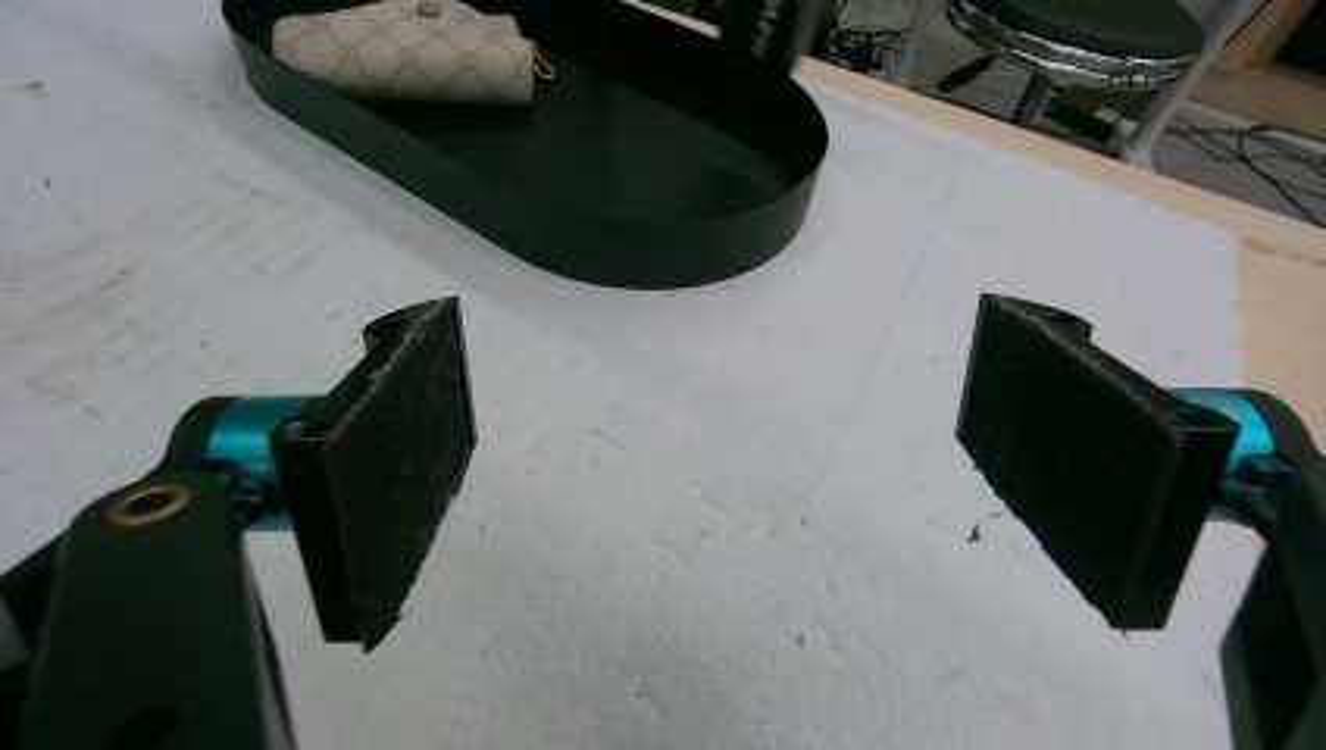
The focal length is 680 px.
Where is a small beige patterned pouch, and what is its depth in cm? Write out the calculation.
Location: (408, 51)
Opposite edges: (273, 44), (535, 55)
Size in pixels = sqrt((535 - 273)^2 + (55 - 44)^2) = 262 px
True size: about 11.0 cm
Distance from the camera = focal length * true size / size in pixels = 680 * 11.0 / 262 = 28.5 cm
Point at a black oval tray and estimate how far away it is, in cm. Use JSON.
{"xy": [636, 179], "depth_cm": 29.1}
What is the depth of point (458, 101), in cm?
30.8
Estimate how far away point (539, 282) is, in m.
0.24
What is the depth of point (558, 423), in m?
0.20
